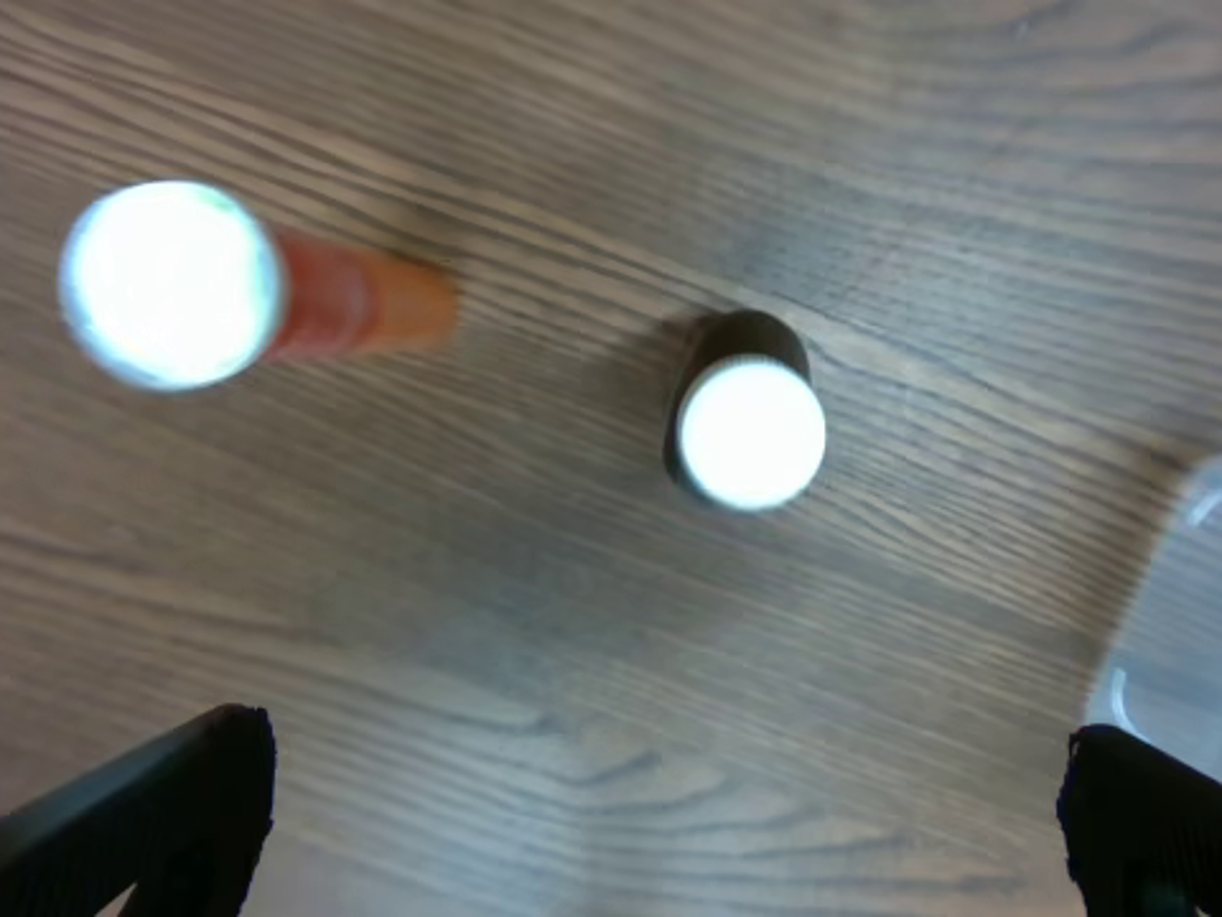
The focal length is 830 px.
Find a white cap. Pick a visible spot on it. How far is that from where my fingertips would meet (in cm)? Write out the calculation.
Where the fingertips would meet: at (657, 754), depth ≈ 9.5 cm
White cap: at (171, 268), depth ≈ 13.5 cm
Forward = object depth − fingertip depth = 13.5 − 9.5 = 4.0 cm
Right of the fingertips ≈ -8.1 cm
Down from the fingertips ≈ -6.5 cm
Straight-line distance = √(forward² + right² + down²) = √(4.0² + (-8.1)² + (-6.5)²) = 11.1 cm
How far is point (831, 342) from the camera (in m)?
0.270
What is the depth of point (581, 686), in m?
0.289
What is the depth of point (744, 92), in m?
0.259
